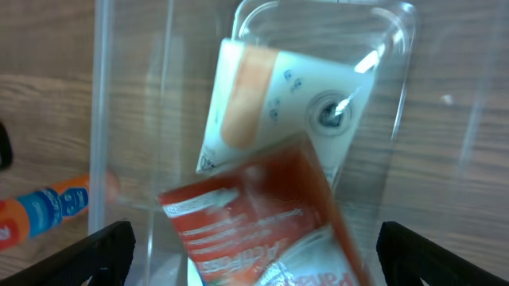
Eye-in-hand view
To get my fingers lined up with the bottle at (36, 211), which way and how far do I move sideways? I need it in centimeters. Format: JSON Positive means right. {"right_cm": -12.9}
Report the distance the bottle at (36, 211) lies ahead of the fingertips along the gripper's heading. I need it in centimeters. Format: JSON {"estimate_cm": 4.8}
